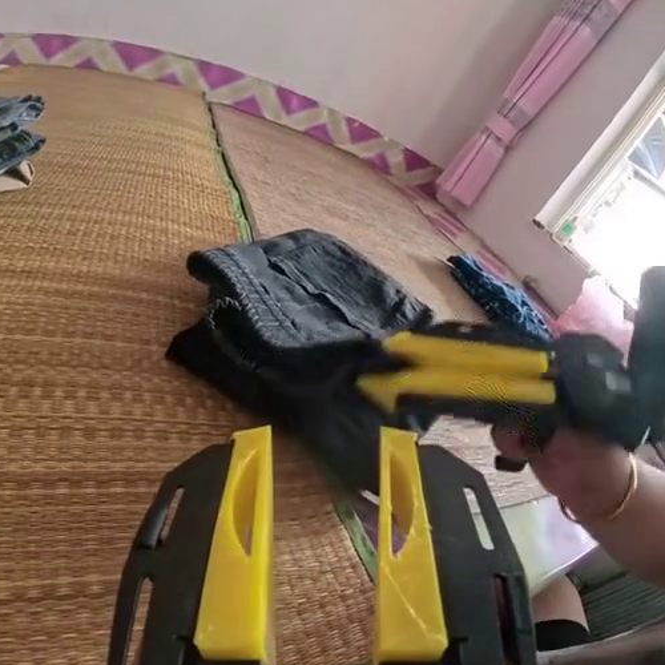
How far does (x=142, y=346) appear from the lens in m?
0.432

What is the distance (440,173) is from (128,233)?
3432 millimetres

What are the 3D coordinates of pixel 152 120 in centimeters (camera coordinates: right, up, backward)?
(-68.3, 86.9, -129.9)

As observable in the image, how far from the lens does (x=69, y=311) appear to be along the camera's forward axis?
0.413 m

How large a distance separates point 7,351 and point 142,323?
175 mm

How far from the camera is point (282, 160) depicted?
1.651m

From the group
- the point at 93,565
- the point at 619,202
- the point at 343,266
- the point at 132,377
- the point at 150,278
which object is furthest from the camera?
the point at 619,202

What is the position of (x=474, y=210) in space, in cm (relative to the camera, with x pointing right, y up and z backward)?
(121.8, 111.0, -317.1)

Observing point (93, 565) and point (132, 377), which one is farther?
point (132, 377)

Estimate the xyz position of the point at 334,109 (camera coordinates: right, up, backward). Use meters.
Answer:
(0.016, 1.800, -2.823)

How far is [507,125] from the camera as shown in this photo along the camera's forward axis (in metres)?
2.763

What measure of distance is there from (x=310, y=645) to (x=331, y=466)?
0.689ft

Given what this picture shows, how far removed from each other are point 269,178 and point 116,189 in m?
0.662

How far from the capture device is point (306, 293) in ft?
2.060

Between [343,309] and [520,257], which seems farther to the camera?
[520,257]

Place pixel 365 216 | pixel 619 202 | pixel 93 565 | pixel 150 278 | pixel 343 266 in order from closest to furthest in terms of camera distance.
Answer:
pixel 93 565, pixel 150 278, pixel 343 266, pixel 365 216, pixel 619 202

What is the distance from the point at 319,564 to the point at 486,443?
0.439m

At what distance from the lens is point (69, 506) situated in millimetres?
251

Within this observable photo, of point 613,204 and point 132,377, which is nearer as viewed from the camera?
point 132,377

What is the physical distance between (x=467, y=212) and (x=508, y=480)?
305.5 cm

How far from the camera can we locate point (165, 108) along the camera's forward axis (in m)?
1.573

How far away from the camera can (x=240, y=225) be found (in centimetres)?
83.0

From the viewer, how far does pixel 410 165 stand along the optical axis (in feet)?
10.935
